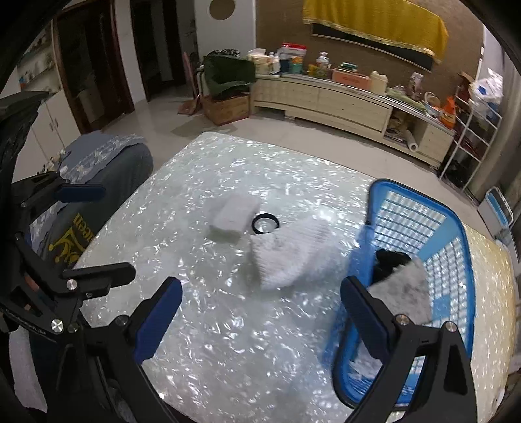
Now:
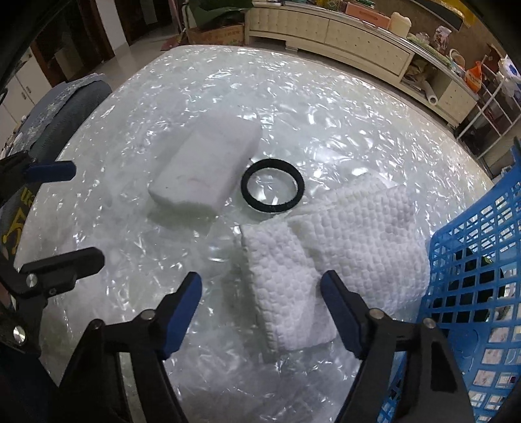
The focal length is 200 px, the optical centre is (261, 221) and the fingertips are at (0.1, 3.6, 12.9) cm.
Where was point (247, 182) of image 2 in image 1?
[254, 223]
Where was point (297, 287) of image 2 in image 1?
[273, 258]
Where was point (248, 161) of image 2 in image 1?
[254, 214]
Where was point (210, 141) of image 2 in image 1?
[237, 205]
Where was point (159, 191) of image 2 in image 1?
[215, 225]
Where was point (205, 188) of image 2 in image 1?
[236, 224]
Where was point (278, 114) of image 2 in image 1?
[270, 190]
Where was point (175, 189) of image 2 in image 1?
[222, 225]
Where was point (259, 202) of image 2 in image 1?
[259, 232]
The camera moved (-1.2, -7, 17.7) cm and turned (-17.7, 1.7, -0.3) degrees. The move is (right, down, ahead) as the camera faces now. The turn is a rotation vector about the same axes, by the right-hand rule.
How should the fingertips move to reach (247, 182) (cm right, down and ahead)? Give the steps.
Match in image 1: (254, 223)
Lens distortion: too large to triangulate
Depth ≈ 14.7 cm
Right of the camera = (x - centre x) * depth / focal length = (247 - 261) * 14.7 / 200 = -1.0 cm
Down from the camera = (y - centre y) * depth / focal length = (182 - 221) * 14.7 / 200 = -2.9 cm
From the fingertips = (right, down, depth) - fingertips = (-1.0, -2.9, 14.7) - (0.1, 3.6, 12.9) = (-1.1, -6.5, 1.8) cm
Between the fingers? no
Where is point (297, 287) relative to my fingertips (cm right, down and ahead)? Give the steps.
Match in image 1: (273, 258)
Lens distortion: small
With the camera's turn undone = (273, 258) rotated by (17.7, -1.7, 0.3) degrees = (267, 196)
Parallax in y = 196 - 287 = -91 px
Pixels from centre = 196 - 221 = -25 px
Depth = (focal length * move down - pixels from centre * move ahead) / parallax = (200 * (-7) - (-25) * 17.7) / (-91) = (-1400 - (-442.5)) / (-91) = -957.5 / (-91) = 10.5 cm
Right of the camera ≈ 2.0 cm
Down from the camera ≈ 3.7 cm
From the fingertips = (right, down, depth) - fingertips = (2.0, 3.7, 10.5) - (0.1, 3.6, 12.9) = (1.9, 0.1, -2.4) cm
Between the fingers? yes
